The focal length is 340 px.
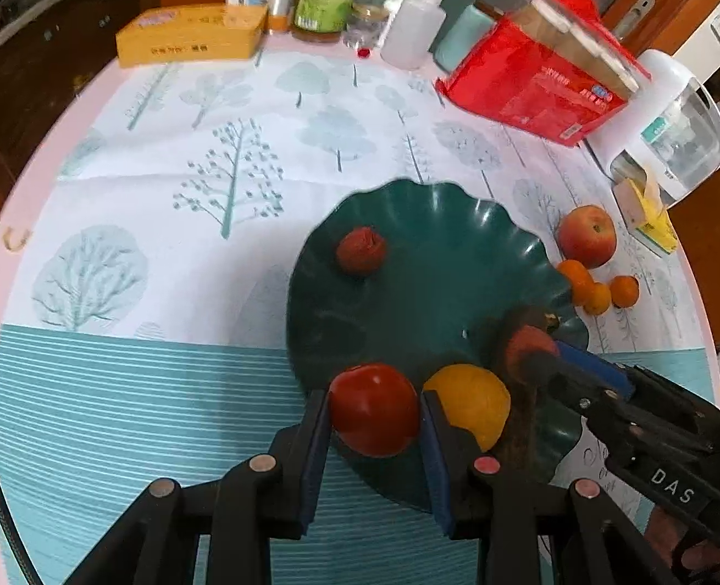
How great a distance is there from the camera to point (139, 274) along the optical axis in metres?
0.19

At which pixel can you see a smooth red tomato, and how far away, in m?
(374, 408), 0.107 m

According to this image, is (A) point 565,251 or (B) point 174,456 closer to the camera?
(B) point 174,456

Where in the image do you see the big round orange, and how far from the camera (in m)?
[468,405], 0.159 m

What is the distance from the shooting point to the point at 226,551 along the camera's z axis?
47 mm

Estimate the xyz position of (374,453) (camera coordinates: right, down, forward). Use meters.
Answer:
(0.005, 0.058, 0.112)

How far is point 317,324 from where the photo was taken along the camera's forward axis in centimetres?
19.2

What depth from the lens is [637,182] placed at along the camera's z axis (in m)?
0.41

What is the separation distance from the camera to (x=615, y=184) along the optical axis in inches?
18.98

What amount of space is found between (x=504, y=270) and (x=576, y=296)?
7.6 centimetres

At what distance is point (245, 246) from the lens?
0.714 ft

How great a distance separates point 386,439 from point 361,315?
11.2cm

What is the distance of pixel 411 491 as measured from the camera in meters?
0.16

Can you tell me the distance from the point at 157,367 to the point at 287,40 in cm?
43.8

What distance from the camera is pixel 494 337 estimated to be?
228 mm

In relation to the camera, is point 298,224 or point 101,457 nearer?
point 101,457

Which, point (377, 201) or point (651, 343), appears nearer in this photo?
point (377, 201)

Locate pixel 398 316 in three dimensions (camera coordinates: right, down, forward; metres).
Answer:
(0.026, 0.016, 0.222)

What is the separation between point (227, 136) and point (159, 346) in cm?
18.7
